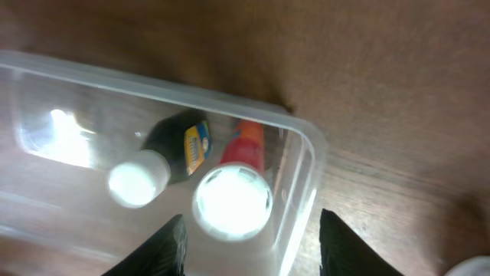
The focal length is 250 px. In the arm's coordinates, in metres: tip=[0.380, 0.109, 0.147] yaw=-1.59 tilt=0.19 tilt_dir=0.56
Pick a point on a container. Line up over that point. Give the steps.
Container: pixel (65, 222)
Where the gripper would land: (246, 205)
Error right in the image ≈ -0.246 m
Error up in the image ≈ -0.130 m
Image right, in the arm's axes = (cos(yaw), sin(yaw)) = (cos(-1.59), sin(-1.59)) = (-0.019, -1.000)
Image up, in the arm's axes = (-sin(yaw), cos(yaw)) = (1.000, -0.019)
Move = error right * image right + error up * image up = -0.246 * (-0.019, -1.000) + (-0.130) * (1.000, -0.019) = (-0.125, 0.248) m
Goal = tip + move = (0.380, 0.109) + (-0.125, 0.248) = (0.255, 0.357) m
Length of the move = sqrt((-0.125)^2 + 0.248^2) = 0.278 m
Lined up before the move (within 0.02 m)? 0.278 >= 0.02, so no
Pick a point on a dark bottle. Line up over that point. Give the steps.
Dark bottle: pixel (162, 165)
Where the gripper would land: (246, 205)
Error right in the image ≈ -0.057 m
Error up in the image ≈ 0.000 m
Image right, in the arm's axes = (cos(yaw), sin(yaw)) = (cos(-1.59), sin(-1.59)) = (-0.019, -1.000)
Image up, in the arm's axes = (-sin(yaw), cos(yaw)) = (1.000, -0.019)
Move = error right * image right + error up * image up = -0.057 * (-0.019, -1.000) + 0.000 * (1.000, -0.019) = (0.001, 0.057) m
Goal = tip + move = (0.380, 0.109) + (0.001, 0.057) = (0.381, 0.166) m
Length of the move = sqrt(0.001^2 + 0.057^2) = 0.057 m
Lined up before the move (within 0.02 m)? 0.057 >= 0.02, so no
